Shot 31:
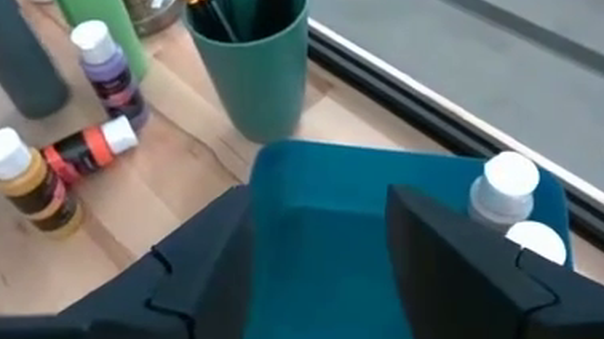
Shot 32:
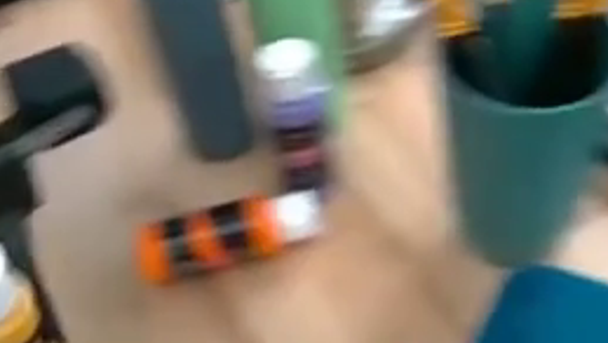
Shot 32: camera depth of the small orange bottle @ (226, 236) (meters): 0.41
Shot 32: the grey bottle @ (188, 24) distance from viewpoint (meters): 0.43
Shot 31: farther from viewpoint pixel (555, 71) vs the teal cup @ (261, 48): pixel (555, 71)
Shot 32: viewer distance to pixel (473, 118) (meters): 0.33
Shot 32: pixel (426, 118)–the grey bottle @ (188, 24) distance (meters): 0.16
